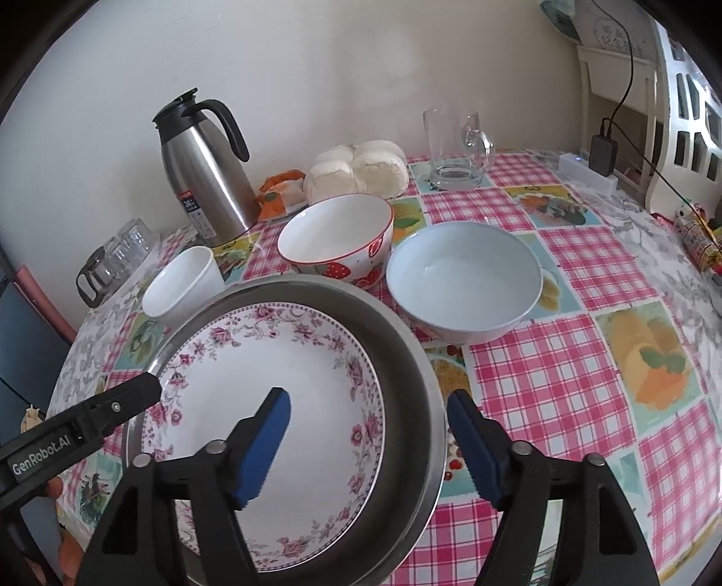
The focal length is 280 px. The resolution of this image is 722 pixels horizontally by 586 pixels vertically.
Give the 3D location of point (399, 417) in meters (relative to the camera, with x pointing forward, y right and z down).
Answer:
(0.135, 0.017, 0.051)

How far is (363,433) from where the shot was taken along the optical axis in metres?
0.145

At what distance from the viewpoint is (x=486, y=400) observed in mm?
178

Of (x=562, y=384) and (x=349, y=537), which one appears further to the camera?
(x=562, y=384)

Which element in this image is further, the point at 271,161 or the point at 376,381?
the point at 271,161

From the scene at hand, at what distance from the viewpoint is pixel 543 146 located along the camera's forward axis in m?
0.456

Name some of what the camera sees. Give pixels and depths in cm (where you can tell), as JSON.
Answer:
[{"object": "floral-rimmed white plate", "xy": [316, 421], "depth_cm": 16.7}, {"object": "steel thermos jug", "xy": [203, 171], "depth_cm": 33.6}, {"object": "strawberry bowl", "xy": [338, 238], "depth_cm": 29.9}, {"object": "glass mug", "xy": [455, 148]}, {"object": "square white bowl", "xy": [185, 284]}, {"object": "pale blue bowl", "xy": [464, 280], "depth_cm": 21.7}]

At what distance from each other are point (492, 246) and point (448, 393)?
12.6cm

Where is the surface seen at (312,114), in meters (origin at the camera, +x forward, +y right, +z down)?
(0.439, -0.107, -0.407)

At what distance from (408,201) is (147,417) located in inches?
15.35

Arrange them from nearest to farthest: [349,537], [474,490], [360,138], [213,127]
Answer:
[349,537] < [474,490] < [213,127] < [360,138]

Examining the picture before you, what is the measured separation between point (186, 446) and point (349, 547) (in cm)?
14.1

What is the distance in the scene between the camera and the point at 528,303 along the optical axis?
16.4 cm

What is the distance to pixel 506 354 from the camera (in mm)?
195

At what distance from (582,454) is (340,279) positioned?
0.235 m

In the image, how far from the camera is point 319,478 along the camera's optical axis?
0.457 feet

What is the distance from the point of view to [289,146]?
488 mm

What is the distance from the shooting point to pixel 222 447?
7.1 cm
